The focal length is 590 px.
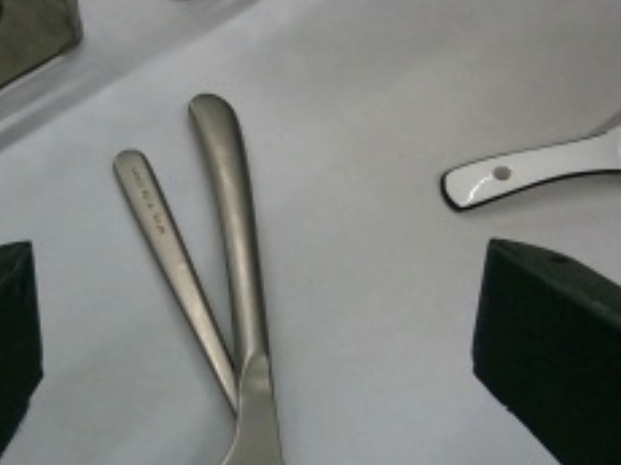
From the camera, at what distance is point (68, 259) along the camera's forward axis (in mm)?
189

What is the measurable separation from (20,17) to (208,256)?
4.27 inches

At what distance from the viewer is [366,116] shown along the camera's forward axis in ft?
0.80

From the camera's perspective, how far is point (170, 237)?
19.8 centimetres

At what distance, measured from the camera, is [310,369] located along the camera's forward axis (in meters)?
0.19

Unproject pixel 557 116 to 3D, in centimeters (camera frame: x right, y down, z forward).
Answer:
(10.1, -4.8, 26.3)

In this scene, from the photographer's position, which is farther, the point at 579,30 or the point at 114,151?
the point at 579,30

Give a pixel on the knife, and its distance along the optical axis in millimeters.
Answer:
(248, 313), 189 millimeters

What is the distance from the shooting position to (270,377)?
0.18 metres

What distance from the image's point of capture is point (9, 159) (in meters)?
0.20

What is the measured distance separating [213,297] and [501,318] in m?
0.12

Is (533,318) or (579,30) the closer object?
(533,318)

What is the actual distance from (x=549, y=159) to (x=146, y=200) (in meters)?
0.15

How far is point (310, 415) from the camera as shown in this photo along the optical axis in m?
0.18

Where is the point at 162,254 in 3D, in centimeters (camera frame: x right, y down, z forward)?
(-5.1, 0.7, 19.5)

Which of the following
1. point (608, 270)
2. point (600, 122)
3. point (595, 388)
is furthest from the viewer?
point (600, 122)

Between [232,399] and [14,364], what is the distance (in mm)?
105

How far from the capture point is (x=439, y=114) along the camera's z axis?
0.25 meters
